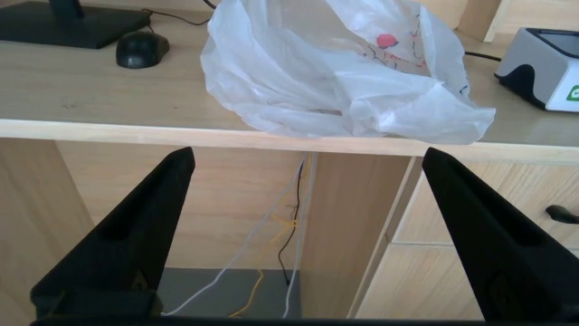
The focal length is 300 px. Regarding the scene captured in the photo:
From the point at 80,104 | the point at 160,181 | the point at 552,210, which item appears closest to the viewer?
the point at 160,181

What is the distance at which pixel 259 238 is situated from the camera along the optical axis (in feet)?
3.411

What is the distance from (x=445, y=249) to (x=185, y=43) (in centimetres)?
48.3

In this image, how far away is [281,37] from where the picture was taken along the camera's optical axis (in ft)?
0.744

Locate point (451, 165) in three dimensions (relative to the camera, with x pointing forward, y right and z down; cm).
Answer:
(11.3, 6.6, -0.1)

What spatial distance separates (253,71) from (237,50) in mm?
24

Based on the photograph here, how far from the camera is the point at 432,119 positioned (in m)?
0.197

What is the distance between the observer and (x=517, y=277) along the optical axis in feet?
0.237

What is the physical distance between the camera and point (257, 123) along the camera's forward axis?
0.259m

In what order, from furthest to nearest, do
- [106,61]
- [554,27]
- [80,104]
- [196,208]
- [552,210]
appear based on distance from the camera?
[196,208], [554,27], [106,61], [552,210], [80,104]

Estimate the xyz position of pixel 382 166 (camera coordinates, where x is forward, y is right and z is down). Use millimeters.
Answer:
(389, 131, -3)

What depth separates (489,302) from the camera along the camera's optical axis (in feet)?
0.272

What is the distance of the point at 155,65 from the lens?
1.226 feet

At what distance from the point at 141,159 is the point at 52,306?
0.871 metres

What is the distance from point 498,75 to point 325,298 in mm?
578

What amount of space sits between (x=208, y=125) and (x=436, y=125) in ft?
0.611

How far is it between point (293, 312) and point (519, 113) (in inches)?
37.25

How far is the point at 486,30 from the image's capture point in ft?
1.874

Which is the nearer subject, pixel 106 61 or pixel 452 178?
pixel 452 178

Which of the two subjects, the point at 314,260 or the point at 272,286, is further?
the point at 272,286

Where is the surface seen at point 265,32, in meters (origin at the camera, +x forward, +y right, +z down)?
(0.241, -0.016, -0.113)

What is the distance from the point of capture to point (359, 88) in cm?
17.3

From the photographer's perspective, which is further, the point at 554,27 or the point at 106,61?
the point at 554,27
